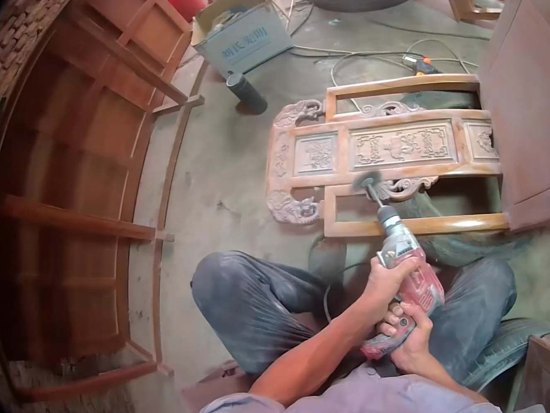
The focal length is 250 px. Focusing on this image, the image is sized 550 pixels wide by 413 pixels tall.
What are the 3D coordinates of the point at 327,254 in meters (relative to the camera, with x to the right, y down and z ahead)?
(0.151, 0.141, 0.719)

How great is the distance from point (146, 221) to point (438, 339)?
1.245 m

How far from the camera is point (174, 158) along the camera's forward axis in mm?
1122

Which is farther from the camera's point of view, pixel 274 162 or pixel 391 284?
pixel 274 162

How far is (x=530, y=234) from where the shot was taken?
1.197 feet

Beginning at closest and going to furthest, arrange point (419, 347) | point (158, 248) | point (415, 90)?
point (419, 347) → point (415, 90) → point (158, 248)

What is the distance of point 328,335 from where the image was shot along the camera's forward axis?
0.349 m

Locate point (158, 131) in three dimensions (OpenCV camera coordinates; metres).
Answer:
(-0.652, -0.389, 1.234)

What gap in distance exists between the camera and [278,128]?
0.699 metres

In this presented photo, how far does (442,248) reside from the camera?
476mm

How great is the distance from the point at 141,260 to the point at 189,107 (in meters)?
0.765

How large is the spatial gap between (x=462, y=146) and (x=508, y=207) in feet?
0.589

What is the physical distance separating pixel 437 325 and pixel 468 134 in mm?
439

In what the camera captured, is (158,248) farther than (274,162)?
Yes

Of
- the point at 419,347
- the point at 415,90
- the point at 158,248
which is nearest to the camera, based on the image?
the point at 419,347

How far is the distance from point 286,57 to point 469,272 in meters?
1.075

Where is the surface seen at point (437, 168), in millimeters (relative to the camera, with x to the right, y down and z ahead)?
(351, -86, 469)

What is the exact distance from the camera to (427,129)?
50.2 cm

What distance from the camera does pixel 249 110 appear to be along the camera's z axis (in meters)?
0.992

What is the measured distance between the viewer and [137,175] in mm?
1238

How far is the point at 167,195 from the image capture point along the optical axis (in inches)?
43.76

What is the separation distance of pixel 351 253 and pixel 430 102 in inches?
19.98
